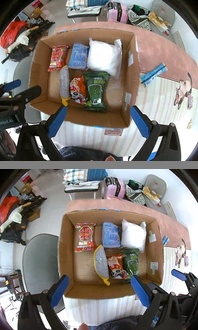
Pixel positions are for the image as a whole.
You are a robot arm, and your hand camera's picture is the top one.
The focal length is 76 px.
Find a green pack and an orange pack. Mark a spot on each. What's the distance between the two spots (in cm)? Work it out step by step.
Green pack: at (96, 89), depth ≈ 22.4 cm
Orange pack: at (78, 89), depth ≈ 22.6 cm
Difference across the image ≈ 5.5 cm
Depth difference = 22.6 - 22.4 = 0.2 cm
Straight-line distance = sqrt(difference across the image^2 + depth difference^2) = sqrt(5.5^2 + 0.2^2) = 5.5 cm
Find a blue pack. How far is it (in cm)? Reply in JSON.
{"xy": [79, 57], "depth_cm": 24.9}
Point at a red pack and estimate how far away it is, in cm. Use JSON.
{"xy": [58, 57], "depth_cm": 24.9}
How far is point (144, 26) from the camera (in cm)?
55.8
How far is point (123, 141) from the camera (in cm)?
26.1
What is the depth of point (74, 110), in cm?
23.4
